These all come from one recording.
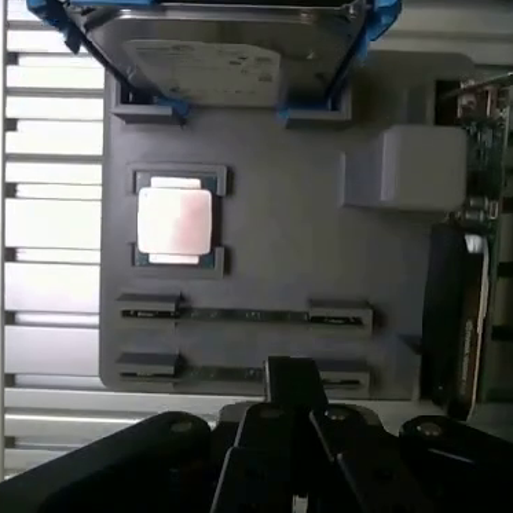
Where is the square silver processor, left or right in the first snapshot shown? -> left
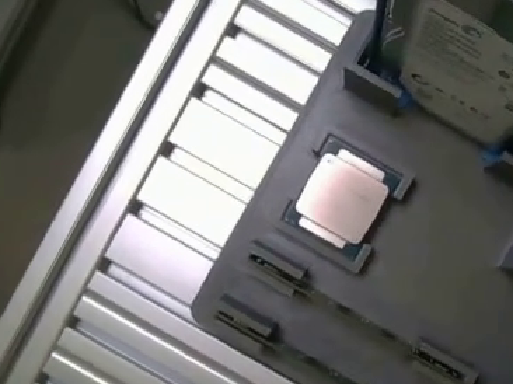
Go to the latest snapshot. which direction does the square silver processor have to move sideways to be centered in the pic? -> left
